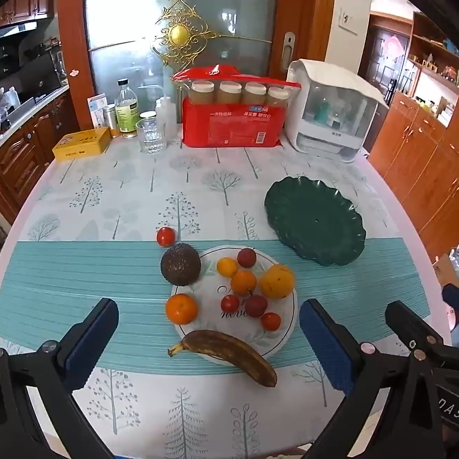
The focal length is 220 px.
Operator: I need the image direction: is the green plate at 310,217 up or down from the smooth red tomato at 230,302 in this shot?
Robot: up
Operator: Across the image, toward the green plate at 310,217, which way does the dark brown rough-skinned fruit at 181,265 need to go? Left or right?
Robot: right
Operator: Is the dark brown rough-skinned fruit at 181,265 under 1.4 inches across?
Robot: no
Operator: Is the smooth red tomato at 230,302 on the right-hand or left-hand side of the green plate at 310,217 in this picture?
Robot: left
